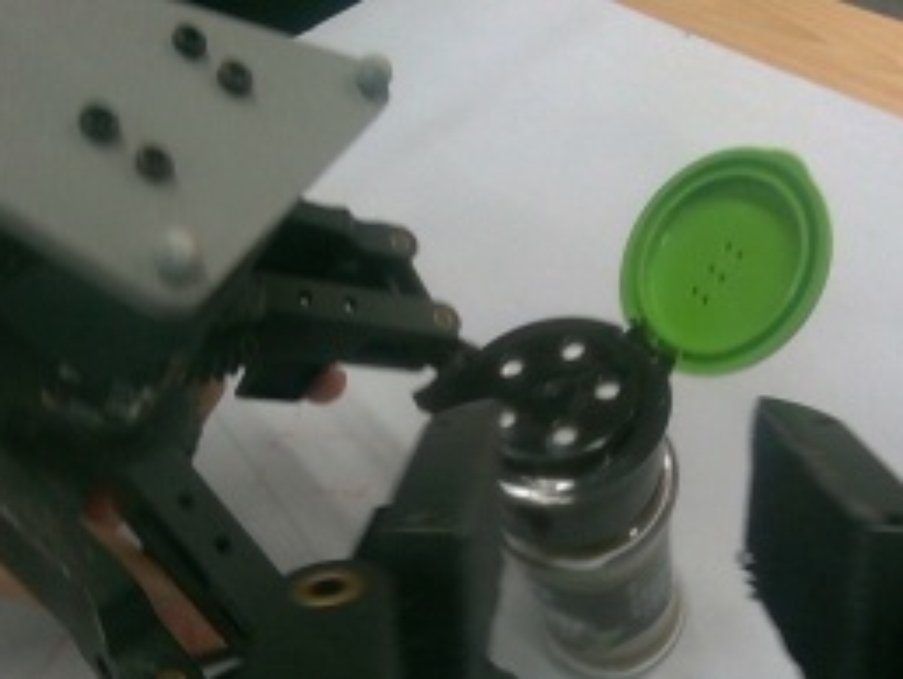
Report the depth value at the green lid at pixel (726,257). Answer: 13.6 centimeters
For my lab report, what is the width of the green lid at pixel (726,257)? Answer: 3.7 centimeters
